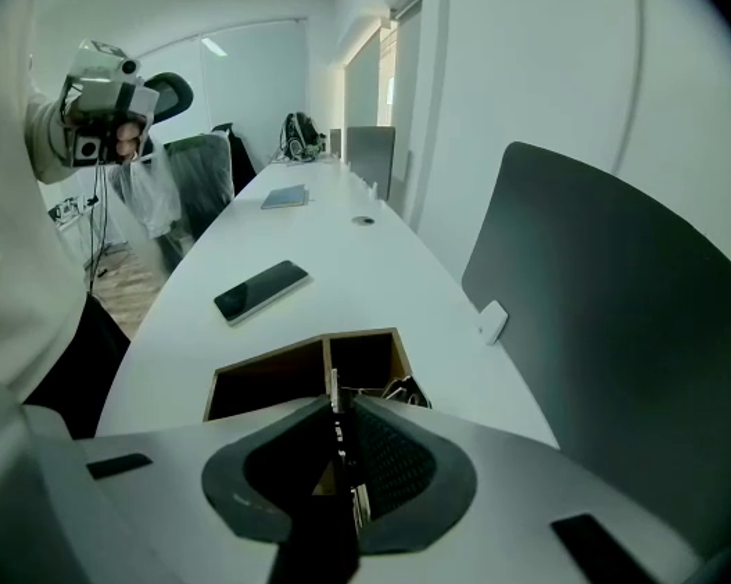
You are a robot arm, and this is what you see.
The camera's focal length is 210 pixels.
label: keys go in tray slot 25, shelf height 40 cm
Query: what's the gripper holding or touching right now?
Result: it seems to have a thin, upright metallic item between its jaws.
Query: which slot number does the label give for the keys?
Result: slot 25
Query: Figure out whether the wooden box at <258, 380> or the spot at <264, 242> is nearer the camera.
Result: the wooden box at <258, 380>
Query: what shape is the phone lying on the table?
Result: a flat rectangle
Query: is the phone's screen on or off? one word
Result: off
